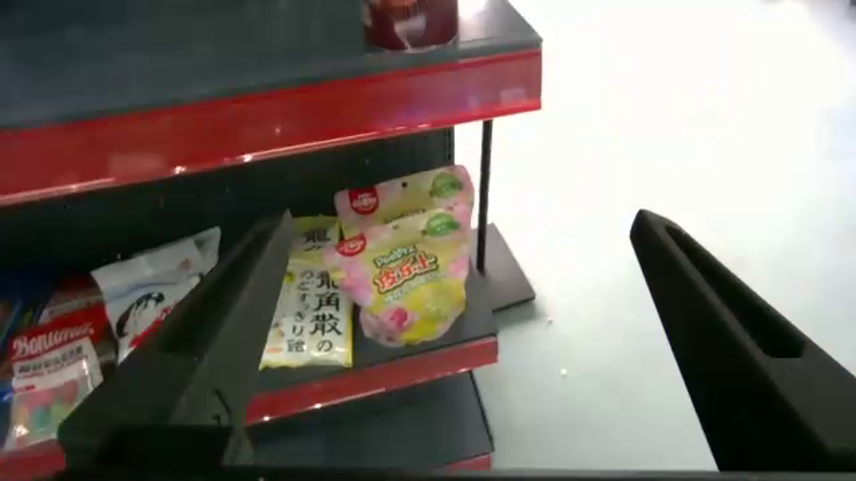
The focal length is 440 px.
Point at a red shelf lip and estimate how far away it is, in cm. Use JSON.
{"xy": [121, 148], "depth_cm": 26.7}
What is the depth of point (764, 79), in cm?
180.5
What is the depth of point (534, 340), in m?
1.159
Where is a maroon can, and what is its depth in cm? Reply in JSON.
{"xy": [408, 24], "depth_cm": 27.4}
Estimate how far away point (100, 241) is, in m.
0.714
